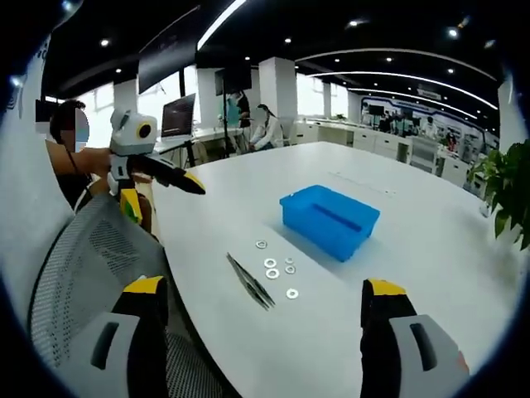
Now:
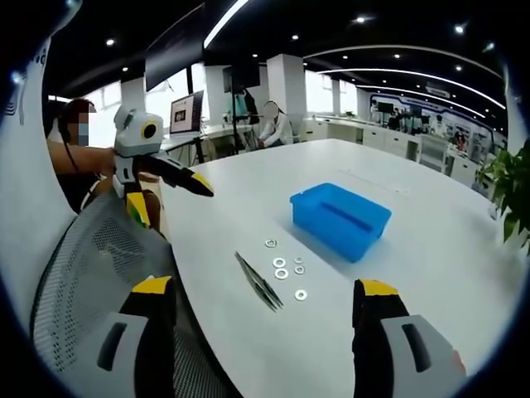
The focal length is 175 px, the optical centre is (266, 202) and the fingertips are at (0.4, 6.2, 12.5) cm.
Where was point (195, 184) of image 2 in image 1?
[188, 182]
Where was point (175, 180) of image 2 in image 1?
[169, 179]
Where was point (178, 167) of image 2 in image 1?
[171, 167]
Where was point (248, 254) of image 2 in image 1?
[239, 255]
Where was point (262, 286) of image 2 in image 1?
[254, 286]
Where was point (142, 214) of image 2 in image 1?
[135, 209]
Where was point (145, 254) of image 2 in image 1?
[138, 255]
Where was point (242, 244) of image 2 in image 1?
[233, 245]
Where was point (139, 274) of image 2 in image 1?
[133, 275]
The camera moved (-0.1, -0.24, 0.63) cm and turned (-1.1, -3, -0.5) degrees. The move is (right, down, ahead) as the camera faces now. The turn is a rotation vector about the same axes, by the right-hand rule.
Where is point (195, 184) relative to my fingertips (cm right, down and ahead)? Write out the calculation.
Match in image 1: (188, 182)
Lens distortion: small
With the camera's turn undone = (188, 182) rotated by (1.1, 3, 0.5) degrees = (199, 178)
Shift in y = 178 − 184 = -6 px, too small to triangulate
Estimated depth ≈ 22.6 cm
Right of the camera ≈ -9.7 cm
Down from the camera ≈ -2.5 cm
From the fingertips = (right, down, depth) − fingertips = (-9.7, -2.5, 22.6) − (0.4, 6.2, 12.5) = (-10.1, -8.7, 10.1) cm
Between the fingers? no
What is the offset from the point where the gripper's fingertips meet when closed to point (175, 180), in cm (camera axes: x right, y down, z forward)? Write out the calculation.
Match in image 1: (169, 179)
Lens distortion: too large to triangulate
Estimated depth ≈ 23.4 cm
Right of the camera ≈ -13.5 cm
Down from the camera ≈ -3.3 cm
From the fingertips = (right, down, depth) − fingertips = (-13.5, -3.3, 23.4) − (0.4, 6.2, 12.5) = (-13.9, -9.5, 10.9) cm
Between the fingers? no
